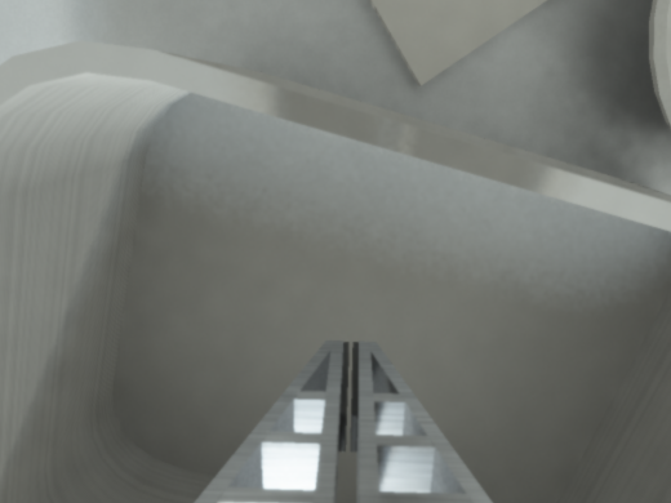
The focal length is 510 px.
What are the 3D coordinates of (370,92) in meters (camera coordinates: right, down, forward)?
(0.011, -0.050, 0.162)

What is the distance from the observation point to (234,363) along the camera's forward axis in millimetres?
189

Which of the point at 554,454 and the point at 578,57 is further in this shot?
the point at 554,454

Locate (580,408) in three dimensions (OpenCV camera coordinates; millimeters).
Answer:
(93, 60, 189)

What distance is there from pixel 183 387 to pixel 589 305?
152mm

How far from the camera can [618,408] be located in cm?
18.2

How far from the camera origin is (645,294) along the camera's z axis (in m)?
0.174

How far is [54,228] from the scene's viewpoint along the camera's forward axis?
12.3cm

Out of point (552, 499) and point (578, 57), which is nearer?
point (578, 57)

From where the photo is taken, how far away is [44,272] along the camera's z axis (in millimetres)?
124

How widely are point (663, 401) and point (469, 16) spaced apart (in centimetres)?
13.7

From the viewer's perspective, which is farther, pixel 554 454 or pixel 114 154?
pixel 554 454

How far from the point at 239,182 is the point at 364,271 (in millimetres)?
52

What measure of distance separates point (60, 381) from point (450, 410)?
0.133 meters

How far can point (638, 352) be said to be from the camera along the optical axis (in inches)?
7.11

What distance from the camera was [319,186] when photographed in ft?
0.552

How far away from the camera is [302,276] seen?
0.584 feet
